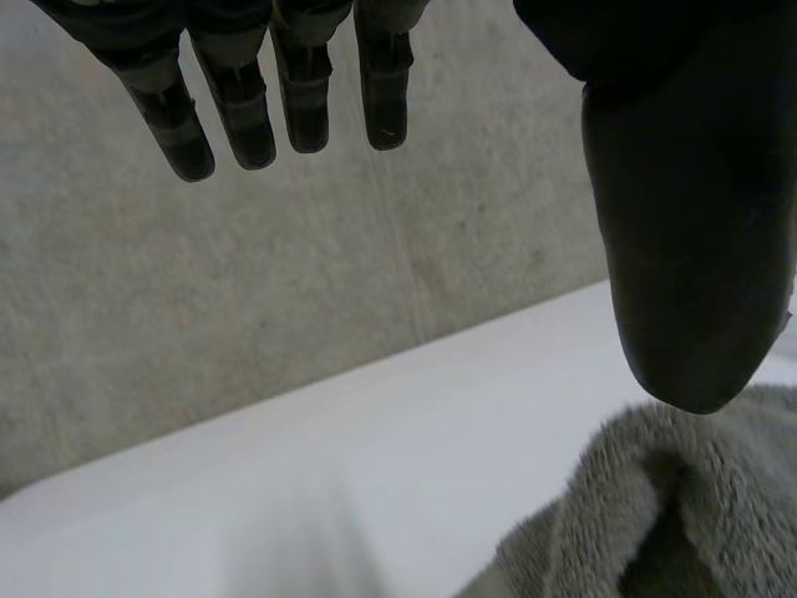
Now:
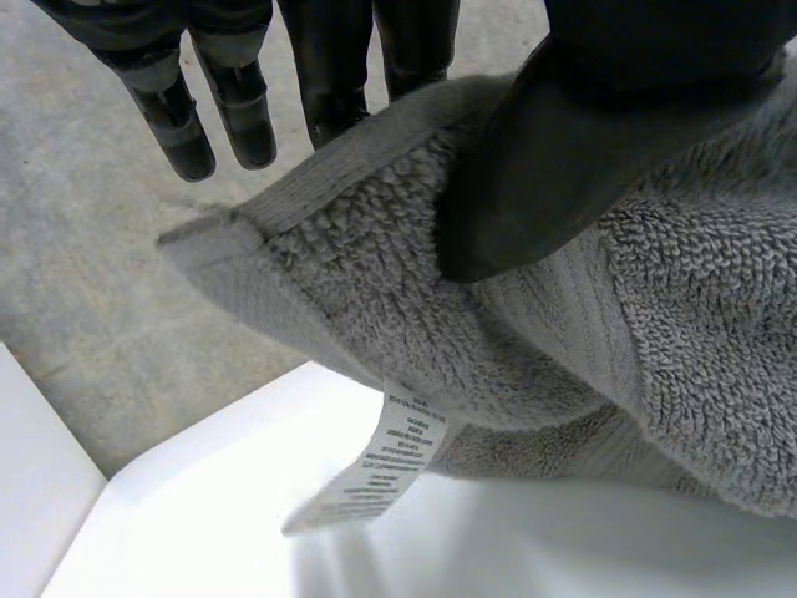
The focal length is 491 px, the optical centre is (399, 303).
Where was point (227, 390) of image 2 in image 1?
[138, 431]
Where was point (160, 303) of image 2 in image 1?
[86, 338]
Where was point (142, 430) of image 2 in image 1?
[42, 458]
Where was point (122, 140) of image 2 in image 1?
[80, 178]
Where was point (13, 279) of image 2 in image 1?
out of view
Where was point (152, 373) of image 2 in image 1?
[65, 403]
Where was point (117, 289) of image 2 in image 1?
[45, 318]
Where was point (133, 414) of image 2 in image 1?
[36, 441]
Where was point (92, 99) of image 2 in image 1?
[58, 135]
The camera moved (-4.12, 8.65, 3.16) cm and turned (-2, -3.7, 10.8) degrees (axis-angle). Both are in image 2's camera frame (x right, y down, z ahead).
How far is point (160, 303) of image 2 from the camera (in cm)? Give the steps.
Same point in image 1: (86, 338)
Lens distortion: small
Corrected for the turn = (86, 338) rotated by (2, 3.7, -10.8) degrees = (140, 373)
Disparity in y = 373 - 303 = 70 px
Pixels from centre = 373 - 303 = 70 px
Depth = (focal length * move down - pixels from centre * move ahead) / disparity = (491 * 8.65 - 70 * 3.16) / 70 = (4247.15 - 221.2) / 70 = 4025.95 / 70 = 57.5 cm
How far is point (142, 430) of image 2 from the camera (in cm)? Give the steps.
Same point in image 1: (42, 458)
Lens distortion: small
Corrected for the turn = (42, 458) rotated by (2, 3.7, -10.8) degrees = (123, 491)
Disparity in y = 491 - 430 = 61 px
Pixels from centre = 491 - 303 = 188 px
Depth = (focal length * move down - pixels from centre * move ahead) / disparity = (491 * 8.65 - 188 * 3.16) / 61 = (4247.15 - 594.08) / 61 = 3653.07 / 61 = 59.9 cm
